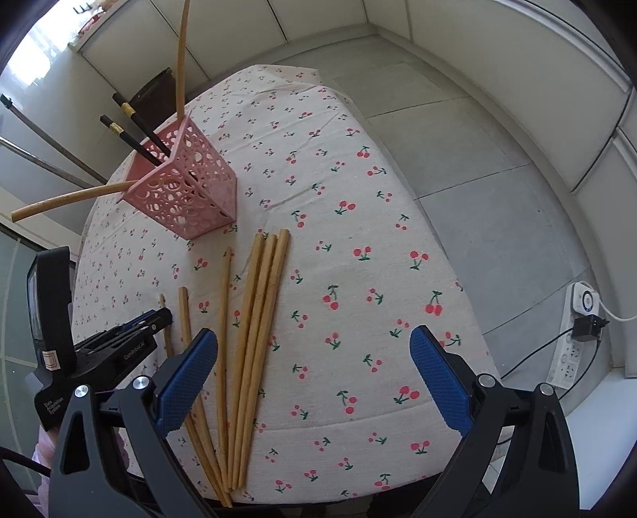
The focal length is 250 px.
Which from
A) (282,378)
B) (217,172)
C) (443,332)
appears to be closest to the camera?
(443,332)

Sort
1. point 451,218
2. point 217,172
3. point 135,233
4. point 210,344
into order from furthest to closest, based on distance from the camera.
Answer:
point 451,218
point 135,233
point 217,172
point 210,344

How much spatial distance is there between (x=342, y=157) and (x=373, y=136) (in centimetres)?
41.7

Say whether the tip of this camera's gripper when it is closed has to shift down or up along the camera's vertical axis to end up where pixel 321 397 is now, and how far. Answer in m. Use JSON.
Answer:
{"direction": "down", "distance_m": 0.061}

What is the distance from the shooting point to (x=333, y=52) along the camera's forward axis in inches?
31.33

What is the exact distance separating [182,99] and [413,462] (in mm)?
345

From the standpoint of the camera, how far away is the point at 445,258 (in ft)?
0.56

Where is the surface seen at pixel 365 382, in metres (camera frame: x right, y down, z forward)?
(0.036, 0.084, 0.156)

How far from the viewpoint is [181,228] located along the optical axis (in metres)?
0.23

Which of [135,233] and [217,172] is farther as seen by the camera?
[135,233]

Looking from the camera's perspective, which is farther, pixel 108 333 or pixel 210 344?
pixel 108 333

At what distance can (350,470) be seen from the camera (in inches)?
5.26

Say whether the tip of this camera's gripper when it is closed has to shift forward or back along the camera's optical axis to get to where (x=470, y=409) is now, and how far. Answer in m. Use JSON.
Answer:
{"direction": "back", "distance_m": 0.073}

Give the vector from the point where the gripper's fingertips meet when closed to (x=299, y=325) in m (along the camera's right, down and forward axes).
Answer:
(-0.012, 0.011, 0.055)

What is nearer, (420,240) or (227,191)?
(420,240)

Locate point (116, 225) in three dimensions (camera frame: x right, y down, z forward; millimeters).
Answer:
(-358, -69, 335)

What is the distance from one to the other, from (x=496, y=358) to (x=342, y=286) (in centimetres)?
37.4

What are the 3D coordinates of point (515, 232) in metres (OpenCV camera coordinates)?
(0.420, -0.064, 0.381)

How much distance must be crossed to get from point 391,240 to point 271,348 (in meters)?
0.13

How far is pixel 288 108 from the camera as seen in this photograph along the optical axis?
11.28 inches

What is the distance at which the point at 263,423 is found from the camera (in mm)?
164

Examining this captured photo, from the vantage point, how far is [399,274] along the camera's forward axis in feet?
0.57

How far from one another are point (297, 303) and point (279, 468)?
0.14m

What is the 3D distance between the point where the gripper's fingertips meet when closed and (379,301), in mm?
64

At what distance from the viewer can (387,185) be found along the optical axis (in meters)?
0.20

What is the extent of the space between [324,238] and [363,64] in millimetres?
913

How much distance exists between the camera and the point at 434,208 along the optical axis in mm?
453
